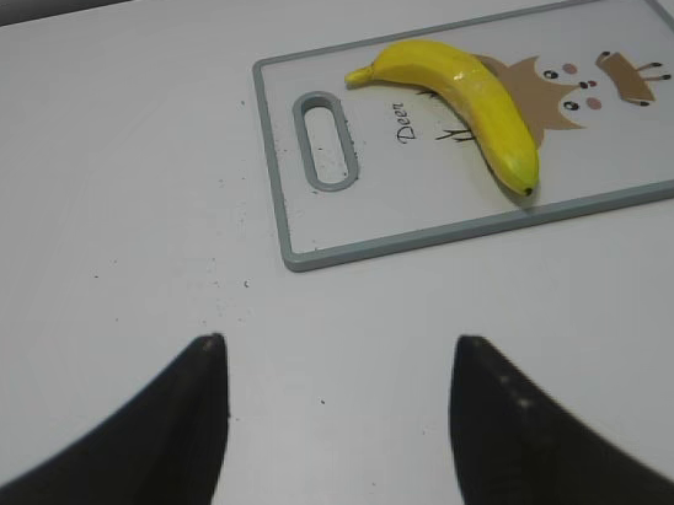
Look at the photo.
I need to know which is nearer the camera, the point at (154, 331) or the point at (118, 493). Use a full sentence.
Between the point at (154, 331) and the point at (118, 493), the one more in the foreground is the point at (118, 493).
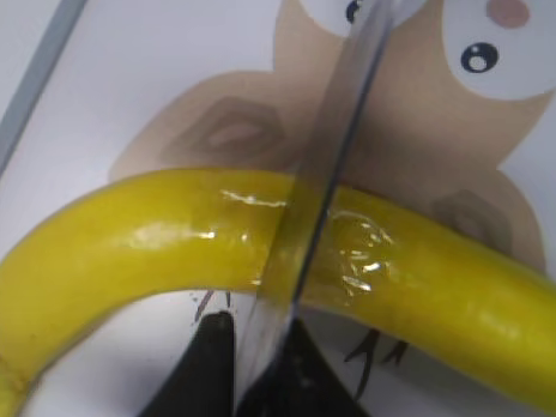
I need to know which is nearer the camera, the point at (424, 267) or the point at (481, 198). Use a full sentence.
Between the point at (424, 267) and the point at (481, 198), the one more in the foreground is the point at (424, 267).
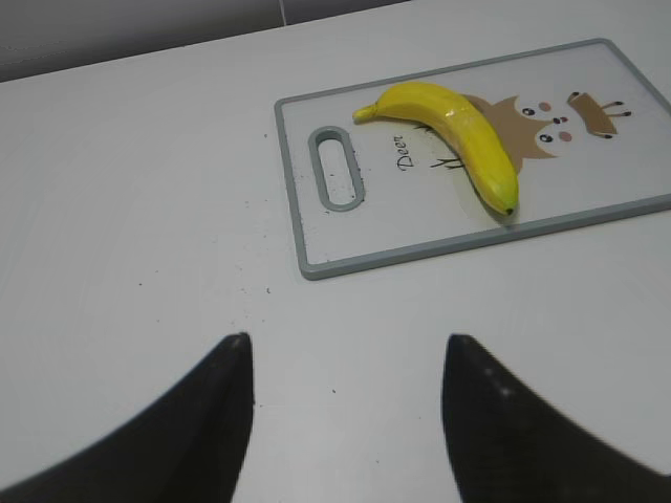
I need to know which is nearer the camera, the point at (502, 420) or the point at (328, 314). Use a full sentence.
Between the point at (502, 420) and the point at (328, 314), the one more in the foreground is the point at (502, 420).
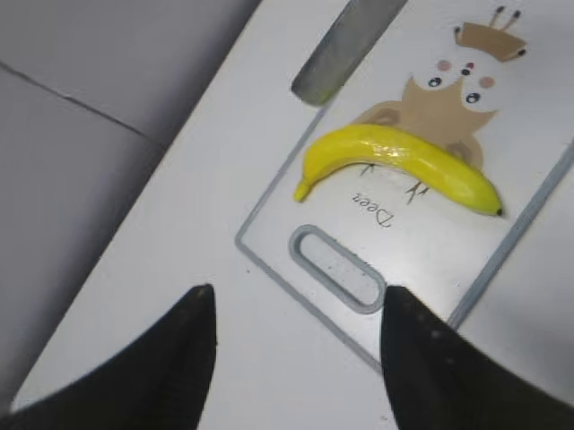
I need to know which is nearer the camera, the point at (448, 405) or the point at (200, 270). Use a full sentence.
Between the point at (448, 405) and the point at (200, 270), the one more in the foreground is the point at (448, 405).
